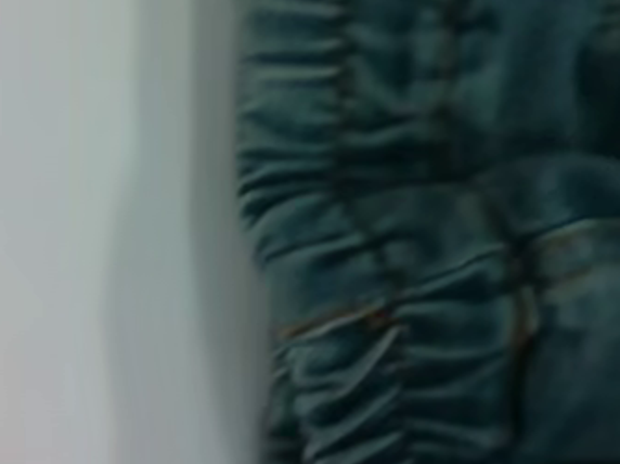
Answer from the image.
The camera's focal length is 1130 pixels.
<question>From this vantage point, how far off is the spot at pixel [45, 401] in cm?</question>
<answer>18.6</answer>
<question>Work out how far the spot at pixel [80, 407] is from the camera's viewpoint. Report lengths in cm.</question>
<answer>18.8</answer>
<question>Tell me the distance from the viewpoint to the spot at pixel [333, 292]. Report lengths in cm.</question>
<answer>20.3</answer>
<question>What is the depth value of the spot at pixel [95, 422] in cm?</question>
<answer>18.9</answer>
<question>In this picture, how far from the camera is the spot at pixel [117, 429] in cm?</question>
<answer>19.1</answer>
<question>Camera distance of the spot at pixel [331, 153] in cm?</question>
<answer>20.8</answer>
